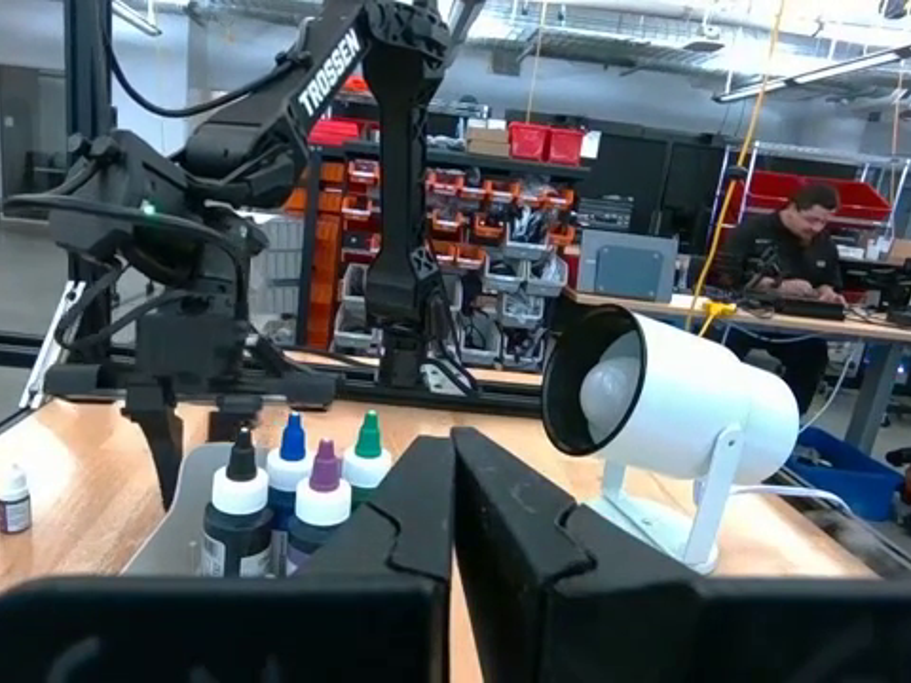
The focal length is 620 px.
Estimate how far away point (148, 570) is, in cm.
31.3
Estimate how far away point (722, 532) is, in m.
0.506
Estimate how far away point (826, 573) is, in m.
0.458
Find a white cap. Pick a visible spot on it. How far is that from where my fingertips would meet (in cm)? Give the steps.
Where the fingertips would meet: at (451, 448), depth ~ 10.9 cm
White cap: at (238, 496), depth ~ 29.9 cm
Ahead = object depth - fingertip depth = 29.9 - 10.9 = 19.0 cm
Right of the fingertips ~ -8.5 cm
Down from the fingertips ~ 5.5 cm
Straight-line distance = sqrt(ahead**2 + right**2 + down**2) = sqrt(19.0**2 + (-8.5)**2 + 5.5**2) = 21.5 cm
